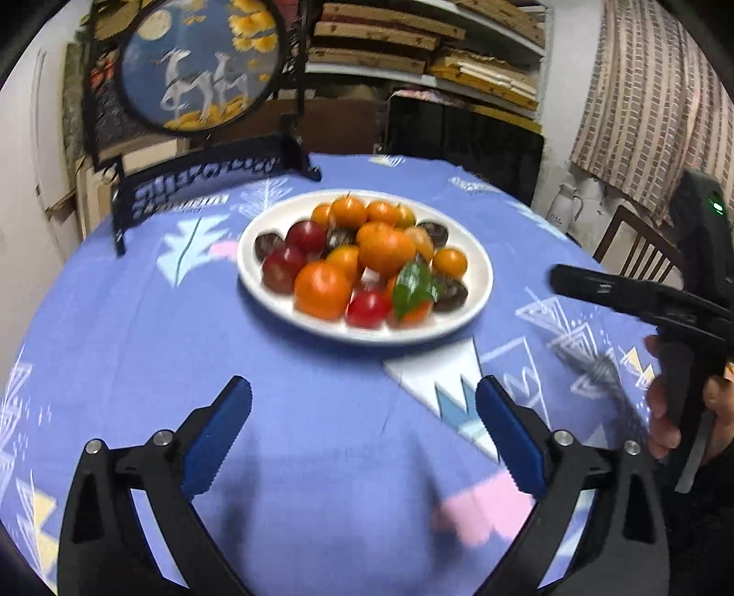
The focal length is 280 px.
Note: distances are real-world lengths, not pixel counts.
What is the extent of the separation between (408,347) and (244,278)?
14.6cm

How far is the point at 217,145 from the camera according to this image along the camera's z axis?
1.246ft

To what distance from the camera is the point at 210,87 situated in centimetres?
30.8

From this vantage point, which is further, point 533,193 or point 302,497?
point 533,193

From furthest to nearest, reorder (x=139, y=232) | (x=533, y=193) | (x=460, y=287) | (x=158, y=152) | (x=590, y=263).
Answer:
(x=533, y=193)
(x=158, y=152)
(x=590, y=263)
(x=139, y=232)
(x=460, y=287)

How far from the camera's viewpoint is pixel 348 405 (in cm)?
18.3

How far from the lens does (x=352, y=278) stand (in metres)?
0.24

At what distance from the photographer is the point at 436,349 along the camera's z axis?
0.747ft

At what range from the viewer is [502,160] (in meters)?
1.28

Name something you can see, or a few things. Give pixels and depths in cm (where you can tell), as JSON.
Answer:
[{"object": "wooden chair", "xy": [637, 247]}, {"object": "white oval plate", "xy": [480, 271], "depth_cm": 27.6}, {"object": "green leaf", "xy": [413, 286], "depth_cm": 21.2}]

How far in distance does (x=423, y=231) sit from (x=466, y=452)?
0.712ft

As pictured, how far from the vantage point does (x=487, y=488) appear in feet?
0.46

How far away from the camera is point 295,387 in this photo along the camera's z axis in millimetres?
188

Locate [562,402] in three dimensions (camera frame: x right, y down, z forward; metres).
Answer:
(0.175, 0.088, 0.190)

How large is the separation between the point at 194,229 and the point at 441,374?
36.0 centimetres

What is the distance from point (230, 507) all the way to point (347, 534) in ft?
0.23

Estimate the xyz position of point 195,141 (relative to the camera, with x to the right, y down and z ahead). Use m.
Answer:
(-0.704, -0.670, 0.885)

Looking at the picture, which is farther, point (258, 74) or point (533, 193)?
point (533, 193)
